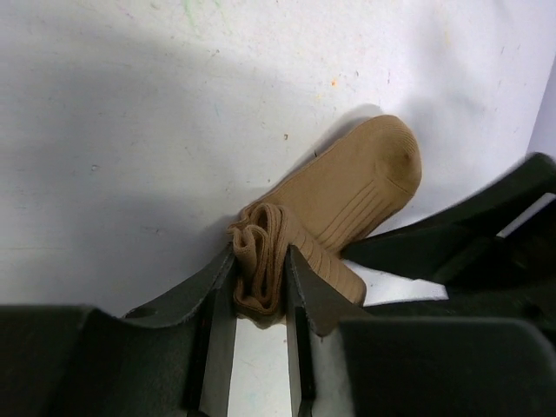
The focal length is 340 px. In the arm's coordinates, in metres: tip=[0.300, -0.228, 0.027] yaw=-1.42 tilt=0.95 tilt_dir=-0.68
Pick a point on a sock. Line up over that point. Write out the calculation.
Sock: pixel (331, 203)
Where the gripper would land: (263, 251)
Offset right in the picture ≈ 0.058 m
Offset up in the picture ≈ 0.009 m
Picture right, in the arm's axes = (cos(yaw), sin(yaw)) = (cos(-1.42), sin(-1.42)) = (0.150, -0.989)
Picture up, in the arm's axes = (-sin(yaw), cos(yaw)) = (0.989, 0.150)
Move = offset right · picture right + offset up · picture up = 0.058 · (0.150, -0.989) + 0.009 · (0.989, 0.150) = (0.018, -0.056) m
New position = tip + move = (0.300, -0.228) + (0.018, -0.056) = (0.318, -0.284) m
Length of the move = √(0.018² + (-0.056)²) = 0.059 m
Lined up already (within 0.02 m)? 0.059 ≥ 0.02, so no
